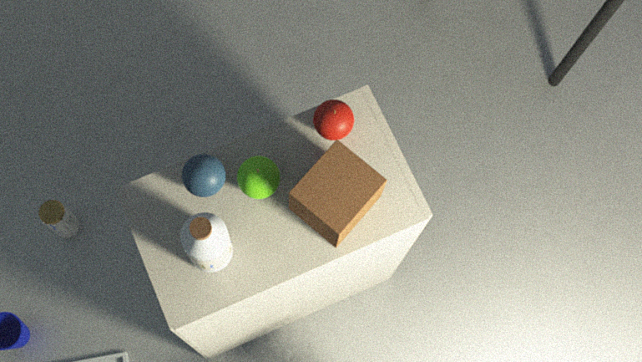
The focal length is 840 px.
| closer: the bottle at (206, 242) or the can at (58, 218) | The bottle |
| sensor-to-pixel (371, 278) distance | 1.70 meters |
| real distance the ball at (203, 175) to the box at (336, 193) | 0.20 meters |
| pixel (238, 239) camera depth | 1.28 meters |
